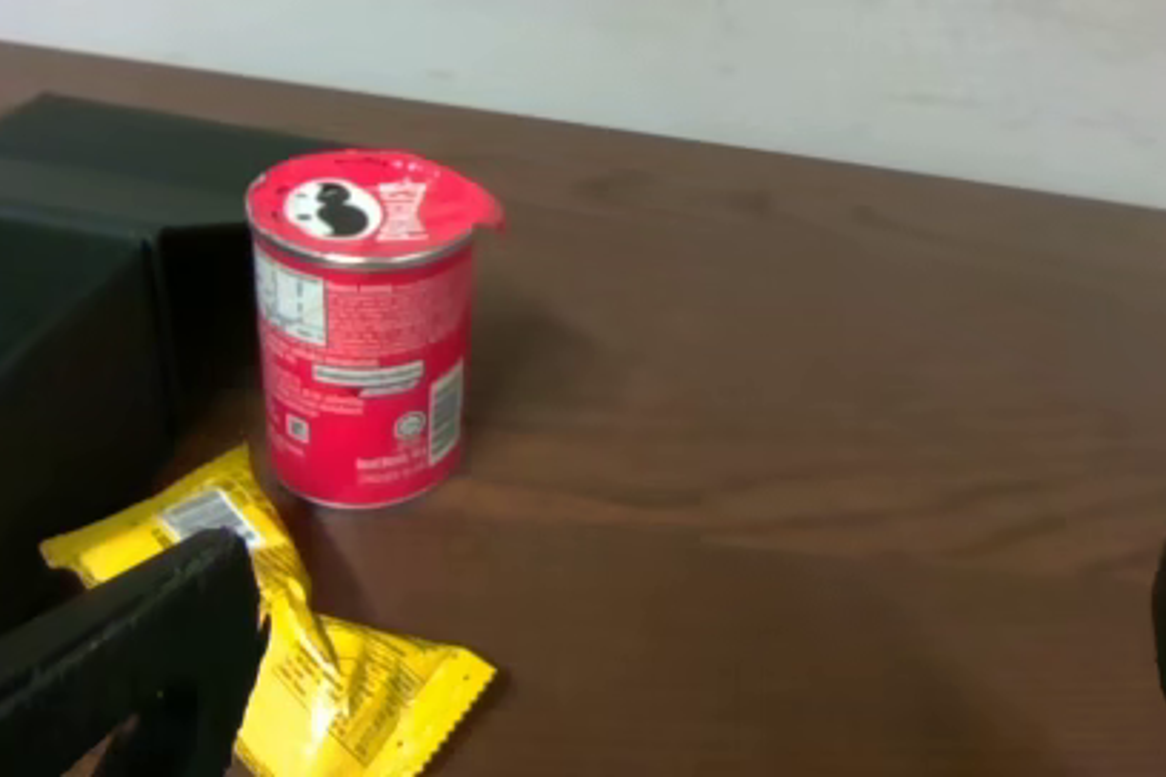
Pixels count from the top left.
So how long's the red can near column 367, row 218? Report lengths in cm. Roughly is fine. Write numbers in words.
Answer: twelve centimetres
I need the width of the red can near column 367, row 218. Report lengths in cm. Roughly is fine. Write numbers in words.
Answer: six centimetres
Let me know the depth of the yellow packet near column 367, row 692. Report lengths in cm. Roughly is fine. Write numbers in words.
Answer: twenty-four centimetres
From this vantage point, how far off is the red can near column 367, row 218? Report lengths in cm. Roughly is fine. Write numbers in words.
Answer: twenty-eight centimetres
